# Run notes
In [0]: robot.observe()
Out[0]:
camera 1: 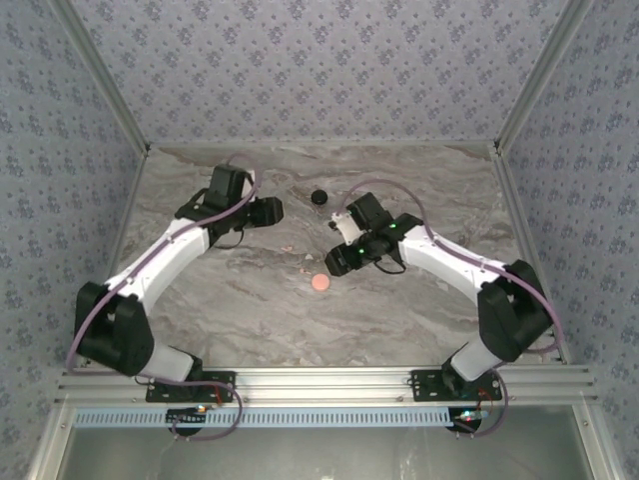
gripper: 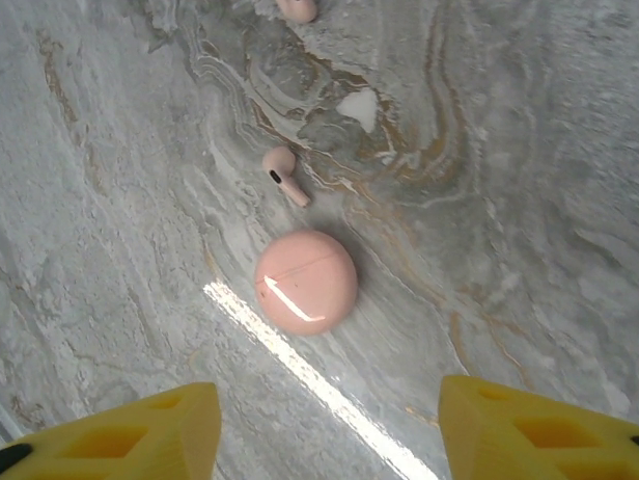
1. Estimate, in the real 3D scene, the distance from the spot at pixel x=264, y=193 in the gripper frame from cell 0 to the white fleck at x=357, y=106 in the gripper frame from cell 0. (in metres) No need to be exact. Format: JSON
{"estimate_m": 0.06}
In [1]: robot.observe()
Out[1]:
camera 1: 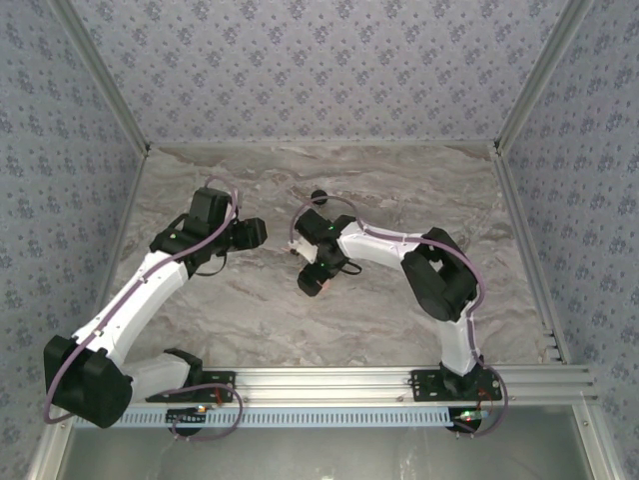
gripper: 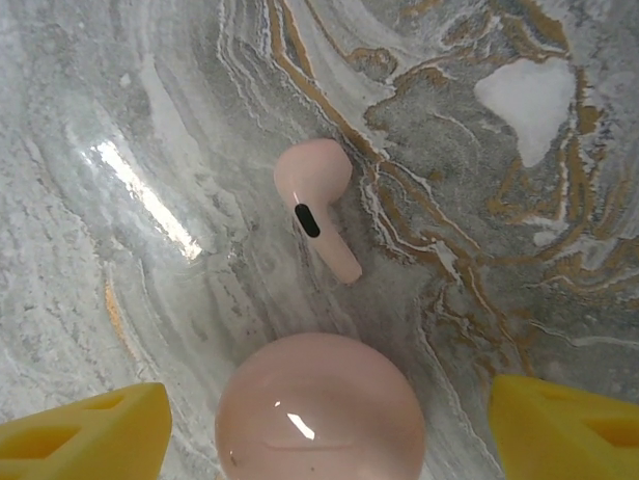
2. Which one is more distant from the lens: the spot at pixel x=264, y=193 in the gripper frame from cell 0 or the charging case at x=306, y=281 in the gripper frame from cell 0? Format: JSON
{"estimate": "spot at pixel x=264, y=193 in the gripper frame from cell 0"}
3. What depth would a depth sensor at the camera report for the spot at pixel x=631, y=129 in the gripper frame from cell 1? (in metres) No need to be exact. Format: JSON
{"estimate_m": 0.08}
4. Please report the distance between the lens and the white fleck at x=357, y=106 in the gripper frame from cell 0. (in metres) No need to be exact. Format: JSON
{"estimate_m": 0.20}
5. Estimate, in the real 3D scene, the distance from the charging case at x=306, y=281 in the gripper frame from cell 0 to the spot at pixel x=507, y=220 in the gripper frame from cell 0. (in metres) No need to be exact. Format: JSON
{"estimate_m": 0.09}
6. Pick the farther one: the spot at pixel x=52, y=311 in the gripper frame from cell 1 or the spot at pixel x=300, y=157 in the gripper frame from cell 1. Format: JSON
{"estimate": "spot at pixel x=52, y=311 in the gripper frame from cell 1"}
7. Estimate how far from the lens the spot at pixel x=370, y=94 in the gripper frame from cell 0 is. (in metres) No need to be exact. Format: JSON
{"estimate_m": 0.19}
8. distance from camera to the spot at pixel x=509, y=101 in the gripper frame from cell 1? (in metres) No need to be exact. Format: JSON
{"estimate_m": 0.08}
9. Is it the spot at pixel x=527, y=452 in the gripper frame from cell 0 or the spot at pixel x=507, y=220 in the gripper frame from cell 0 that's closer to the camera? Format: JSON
{"estimate": "spot at pixel x=527, y=452 in the gripper frame from cell 0"}
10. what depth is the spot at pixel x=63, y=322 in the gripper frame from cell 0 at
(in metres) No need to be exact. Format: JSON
{"estimate_m": 0.26}
